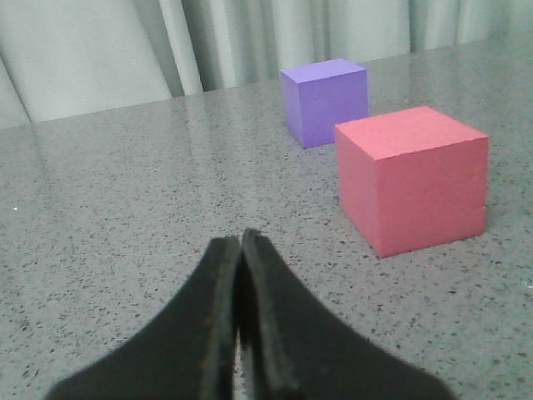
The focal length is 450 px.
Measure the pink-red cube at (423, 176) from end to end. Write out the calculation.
Physical span ≈ 8.3 cm
Endpoints: (341, 194), (487, 164)
Span in the image = √((487 - 341)² + (194 - 164)²) = 149 px
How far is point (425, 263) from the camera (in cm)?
23.4
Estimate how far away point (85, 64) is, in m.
0.607
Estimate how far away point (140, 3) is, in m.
0.599
